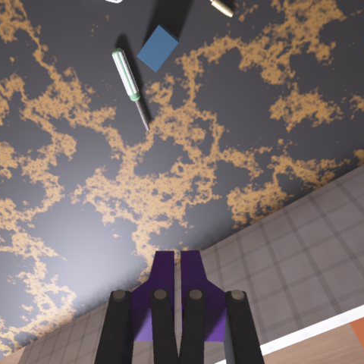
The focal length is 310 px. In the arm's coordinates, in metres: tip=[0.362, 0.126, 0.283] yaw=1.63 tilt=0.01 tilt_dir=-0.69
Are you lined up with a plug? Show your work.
Plug: pixel (222, 7)
Where the gripper would land: (178, 96)
Error right in the picture ~ 0.053 m
Error up in the picture ~ 0.106 m
Picture right, in the arm's axes = (cos(yaw), sin(yaw)) = (cos(1.63), sin(1.63)) = (-0.059, 0.998)
Picture up, in the arm's axes = (-sin(yaw), cos(yaw)) = (-0.998, -0.059)
Move = error right * picture right + error up * picture up = 0.053 * (-0.059, 0.998) + 0.106 * (-0.998, -0.059) = (-0.109, 0.047) m
Goal = tip + move = (0.362, 0.126) + (-0.109, 0.047) = (0.253, 0.173) m
Length of the move = sqrt((-0.109)**2 + 0.047**2) = 0.119 m
Lined up (within 0.02 m)? 0.119 >= 0.02, so no
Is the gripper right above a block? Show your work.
Block: pixel (158, 47)
Where the gripper would land: (178, 96)
Error right in the picture ~ -0.023 m
Error up in the picture ~ 0.067 m
Picture right, in the arm's axes = (cos(yaw), sin(yaw)) = (cos(1.63), sin(1.63)) = (-0.059, 0.998)
Picture up, in the arm's axes = (-sin(yaw), cos(yaw)) = (-0.998, -0.059)
Move = error right * picture right + error up * picture up = -0.023 * (-0.059, 0.998) + 0.067 * (-0.998, -0.059) = (-0.066, -0.027) m
Goal = tip + move = (0.362, 0.126) + (-0.066, -0.027) = (0.296, 0.099) m
Length of the move = sqrt((-0.066)**2 + (-0.027)**2) = 0.071 m
Lined up (within 0.02 m)? 0.071 >= 0.02, so no
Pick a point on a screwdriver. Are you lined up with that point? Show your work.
Screwdriver: pixel (129, 82)
Where the gripper would land: (178, 96)
Error right in the picture ~ -0.064 m
Error up in the picture ~ 0.023 m
Picture right, in the arm's axes = (cos(yaw), sin(yaw)) = (cos(1.63), sin(1.63)) = (-0.059, 0.998)
Picture up, in the arm's axes = (-sin(yaw), cos(yaw)) = (-0.998, -0.059)
Move = error right * picture right + error up * picture up = -0.064 * (-0.059, 0.998) + 0.023 * (-0.998, -0.059) = (-0.019, -0.065) m
Goal = tip + move = (0.362, 0.126) + (-0.019, -0.065) = (0.343, 0.061) m
Length of the move = sqrt((-0.019)**2 + (-0.065)**2) = 0.068 m
Lined up (within 0.02 m)? 0.068 >= 0.02, so no
